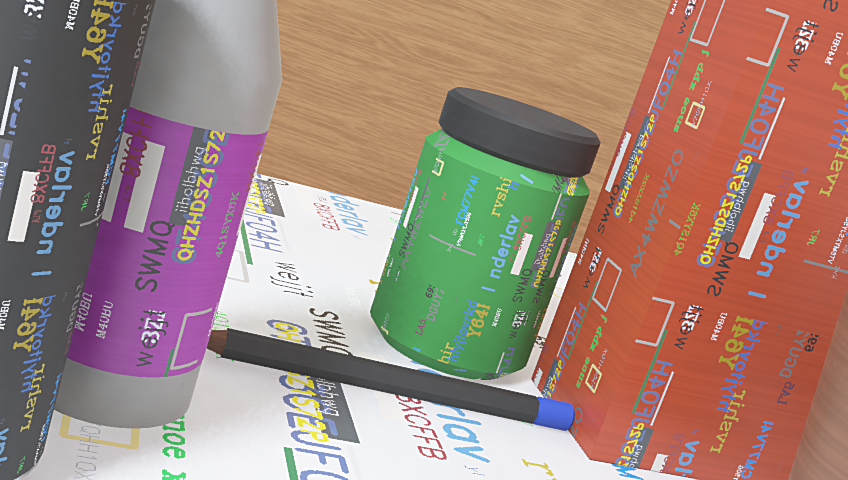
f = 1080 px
From where the picture was taken, the pencil at (390, 378) is about 0.35 m away.
The jar at (483, 235) lies at roughly 0.37 m from the camera.
Along the camera's viewing axis, the spot at pixel (383, 58) is 3.00 m out.
From the lens, the spot at pixel (458, 197) is about 0.37 m away.
The distance between the lens and the spot at pixel (368, 365) is 0.35 m.
The z-distance from the camera to the spot at pixel (136, 112) is 0.26 m.
